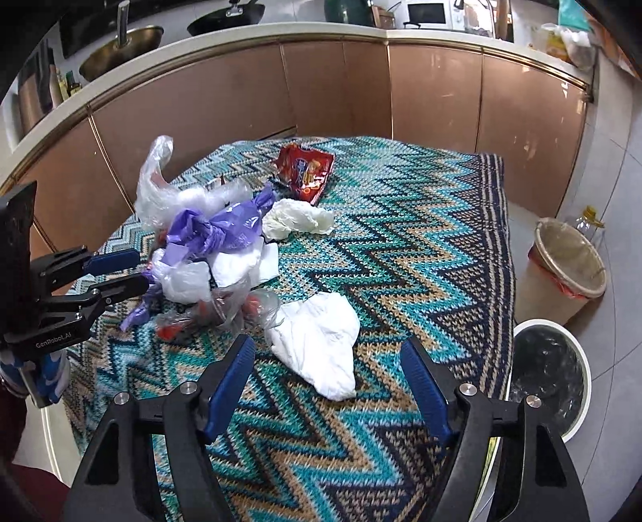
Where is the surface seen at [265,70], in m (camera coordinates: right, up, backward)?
(-0.183, 0.602, -0.534)

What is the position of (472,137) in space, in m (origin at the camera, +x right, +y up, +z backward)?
(0.633, 0.590, -0.827)

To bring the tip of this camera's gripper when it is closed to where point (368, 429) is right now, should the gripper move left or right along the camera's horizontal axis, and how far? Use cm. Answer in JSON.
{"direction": "right", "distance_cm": 2.3}

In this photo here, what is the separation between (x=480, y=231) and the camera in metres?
0.213

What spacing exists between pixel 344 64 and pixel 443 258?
928 mm

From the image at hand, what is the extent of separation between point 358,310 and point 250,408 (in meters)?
0.103

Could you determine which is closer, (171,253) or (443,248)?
(171,253)

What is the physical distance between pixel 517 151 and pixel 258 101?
3.256ft

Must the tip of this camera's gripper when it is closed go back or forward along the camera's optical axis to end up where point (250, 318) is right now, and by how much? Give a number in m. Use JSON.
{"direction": "forward", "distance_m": 0.043}

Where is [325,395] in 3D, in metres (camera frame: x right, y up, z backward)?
(-0.001, -0.070, -0.130)

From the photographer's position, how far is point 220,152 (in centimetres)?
48.5

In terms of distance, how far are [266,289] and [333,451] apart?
0.447 feet

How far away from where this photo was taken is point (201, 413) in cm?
6.1

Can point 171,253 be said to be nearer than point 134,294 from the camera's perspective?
No

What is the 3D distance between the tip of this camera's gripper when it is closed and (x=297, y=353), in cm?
3.0

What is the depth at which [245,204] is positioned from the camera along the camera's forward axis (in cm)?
23.3

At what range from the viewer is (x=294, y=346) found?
5.92 inches

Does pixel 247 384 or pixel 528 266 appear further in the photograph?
pixel 528 266

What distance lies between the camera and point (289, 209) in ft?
0.770

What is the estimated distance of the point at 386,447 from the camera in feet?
0.370

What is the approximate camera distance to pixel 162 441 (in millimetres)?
117

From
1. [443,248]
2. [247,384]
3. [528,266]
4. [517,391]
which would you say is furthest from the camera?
[528,266]

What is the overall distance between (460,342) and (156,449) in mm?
232

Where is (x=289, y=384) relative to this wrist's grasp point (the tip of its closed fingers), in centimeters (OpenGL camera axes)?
(-2.6, -3.5, -1.9)

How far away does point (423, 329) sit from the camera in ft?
0.523

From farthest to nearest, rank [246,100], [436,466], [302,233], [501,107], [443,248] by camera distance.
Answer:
[501,107] → [246,100] → [302,233] → [443,248] → [436,466]

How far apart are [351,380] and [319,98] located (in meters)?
0.907
